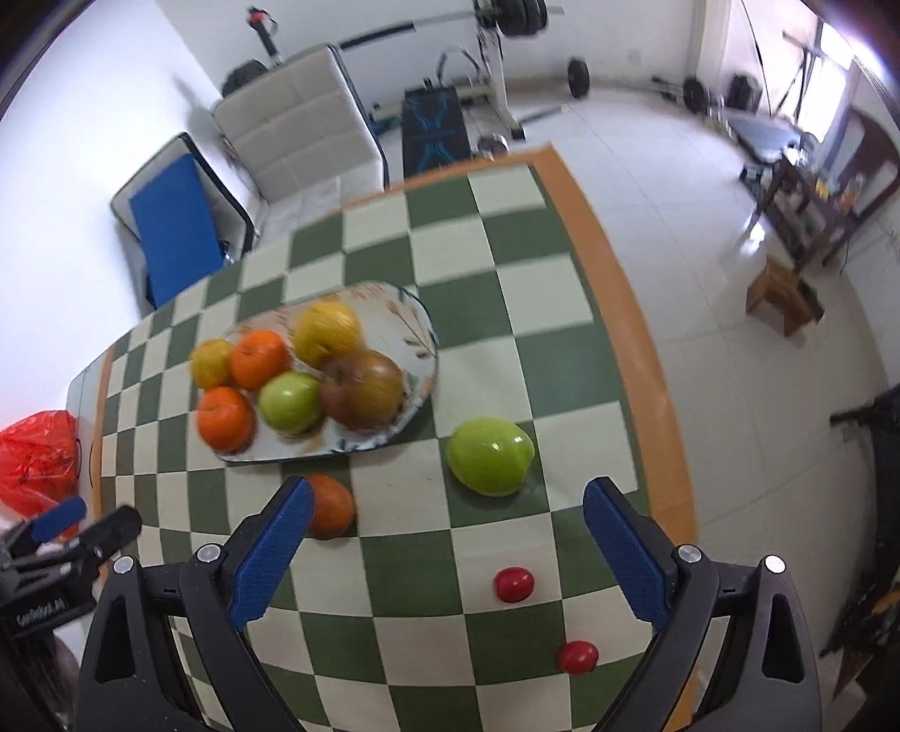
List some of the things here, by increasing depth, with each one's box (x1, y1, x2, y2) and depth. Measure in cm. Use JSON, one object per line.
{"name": "small red fruit", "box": [557, 641, 599, 675], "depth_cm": 18.5}
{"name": "small red fruit", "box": [493, 567, 535, 604], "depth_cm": 21.4}
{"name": "green fruit", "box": [447, 417, 535, 497], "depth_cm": 22.4}
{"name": "orange fruit", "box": [305, 474, 356, 539], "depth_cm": 23.5}
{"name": "brown round fruit", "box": [321, 350, 404, 431], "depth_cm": 23.7}
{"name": "yellow fruit", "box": [293, 300, 362, 369], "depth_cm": 25.9}
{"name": "green fruit", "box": [258, 371, 321, 435], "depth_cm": 25.9}
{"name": "orange fruit", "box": [197, 386, 255, 453], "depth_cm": 26.8}
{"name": "orange fruit", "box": [230, 329, 290, 391], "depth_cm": 28.0}
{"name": "yellow fruit", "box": [190, 339, 232, 390], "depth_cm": 28.2}
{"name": "oval plate", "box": [219, 282, 438, 463], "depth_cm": 30.4}
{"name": "white cushioned chair", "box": [212, 46, 388, 246], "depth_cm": 70.7}
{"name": "white cushioned chair", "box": [110, 132, 254, 261], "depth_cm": 88.9}
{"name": "weight bench", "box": [402, 87, 472, 178], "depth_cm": 120.5}

